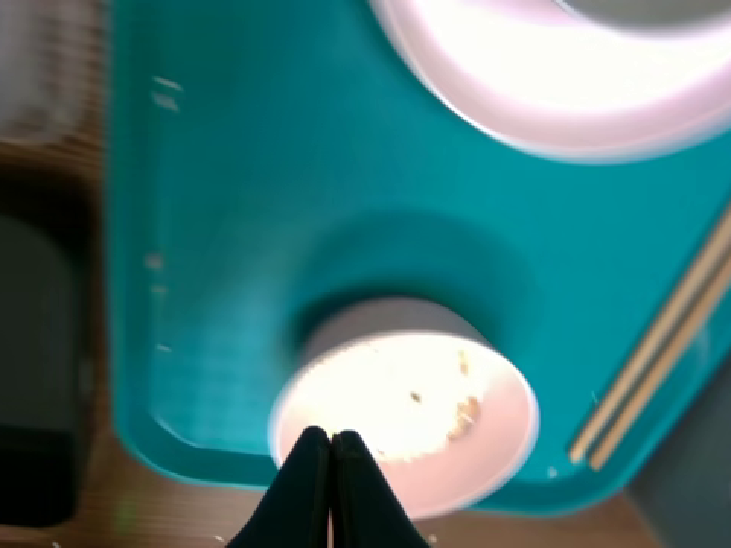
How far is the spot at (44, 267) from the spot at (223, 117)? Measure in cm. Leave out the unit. 11.1
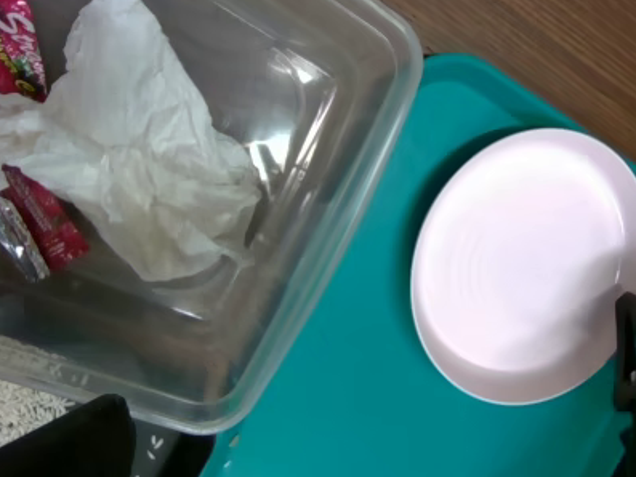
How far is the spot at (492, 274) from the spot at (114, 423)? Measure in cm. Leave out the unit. 28.7
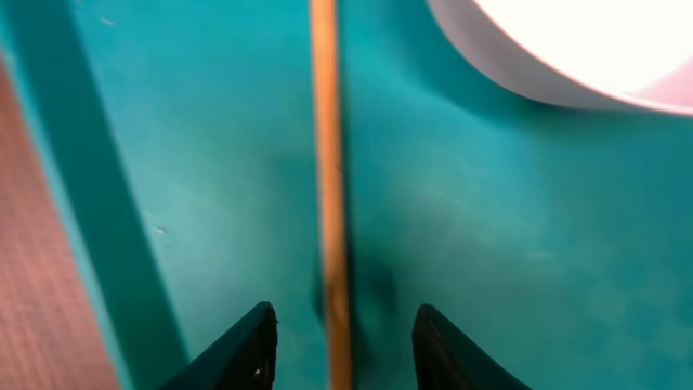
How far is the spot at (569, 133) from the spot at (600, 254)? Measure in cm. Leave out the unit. 4.2
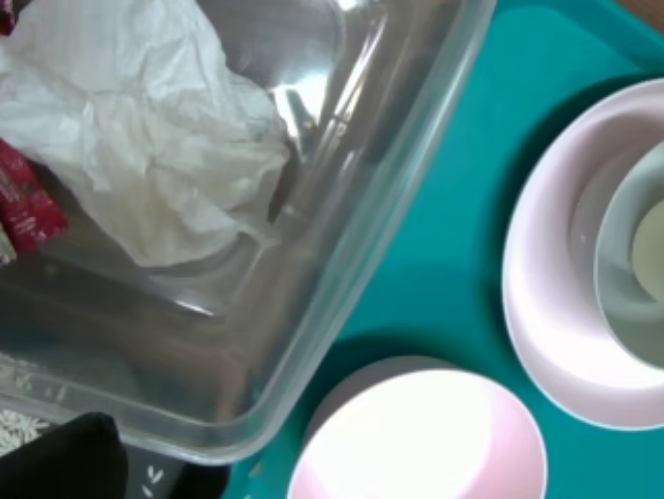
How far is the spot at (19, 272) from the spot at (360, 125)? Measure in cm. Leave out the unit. 15.0
